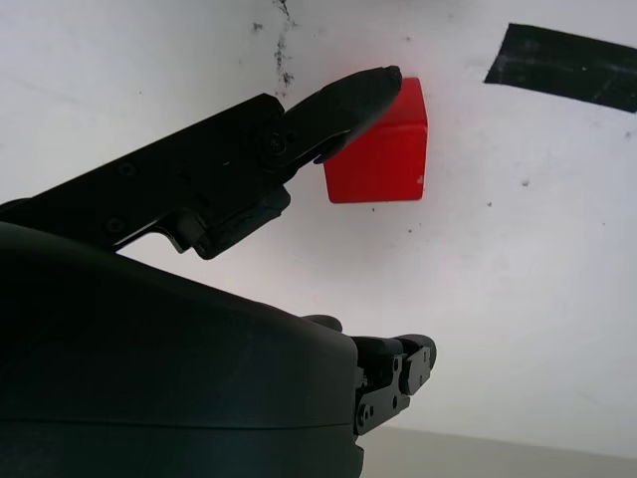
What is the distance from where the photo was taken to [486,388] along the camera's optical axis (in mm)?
502

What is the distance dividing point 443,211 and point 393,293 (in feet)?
0.365

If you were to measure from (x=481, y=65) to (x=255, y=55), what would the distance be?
11.8 cm

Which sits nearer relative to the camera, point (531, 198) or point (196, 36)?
point (196, 36)

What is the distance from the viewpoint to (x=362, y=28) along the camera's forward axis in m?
0.191

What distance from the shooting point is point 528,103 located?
0.211 m

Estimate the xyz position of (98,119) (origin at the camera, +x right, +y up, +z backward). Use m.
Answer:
(-0.145, 0.077, -0.247)

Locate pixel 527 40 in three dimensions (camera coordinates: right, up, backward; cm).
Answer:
(9.7, 9.7, -18.7)

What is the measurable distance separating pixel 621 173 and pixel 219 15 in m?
0.250

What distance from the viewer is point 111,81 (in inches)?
8.86

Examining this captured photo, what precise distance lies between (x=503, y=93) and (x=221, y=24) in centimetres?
15.2

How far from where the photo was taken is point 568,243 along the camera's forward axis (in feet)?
0.952

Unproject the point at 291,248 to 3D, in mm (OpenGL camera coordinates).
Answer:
(-30, -7, -332)

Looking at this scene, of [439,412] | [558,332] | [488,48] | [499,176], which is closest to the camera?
[488,48]

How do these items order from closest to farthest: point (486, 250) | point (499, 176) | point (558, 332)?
point (499, 176)
point (486, 250)
point (558, 332)

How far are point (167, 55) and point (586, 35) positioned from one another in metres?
0.211

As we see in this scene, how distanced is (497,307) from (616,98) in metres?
0.211

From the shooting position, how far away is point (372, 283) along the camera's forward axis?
1.172 ft

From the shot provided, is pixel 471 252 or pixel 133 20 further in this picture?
pixel 471 252

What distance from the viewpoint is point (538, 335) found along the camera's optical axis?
39.4 centimetres

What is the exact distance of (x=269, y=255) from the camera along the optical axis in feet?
1.126

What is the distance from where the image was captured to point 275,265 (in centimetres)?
35.4
